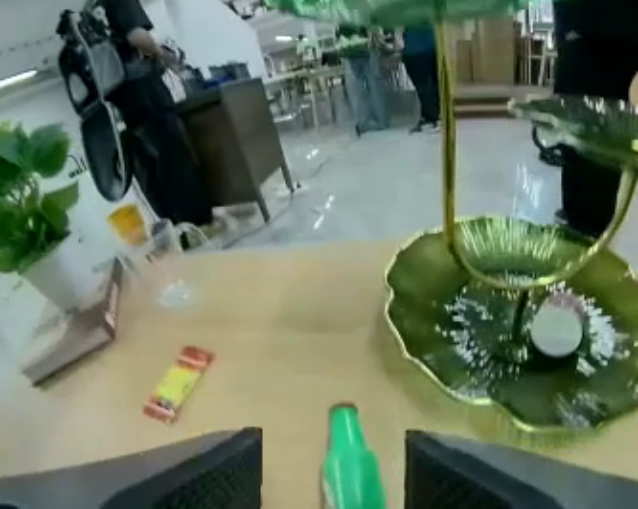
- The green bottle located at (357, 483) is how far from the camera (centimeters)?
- 13.6 cm
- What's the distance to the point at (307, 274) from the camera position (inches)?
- 13.9 in
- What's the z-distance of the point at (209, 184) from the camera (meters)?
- 1.586 m
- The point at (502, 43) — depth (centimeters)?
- 319.4 cm
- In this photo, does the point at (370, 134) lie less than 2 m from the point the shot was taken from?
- no
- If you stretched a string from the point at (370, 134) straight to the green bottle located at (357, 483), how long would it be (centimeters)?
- 316.0 cm
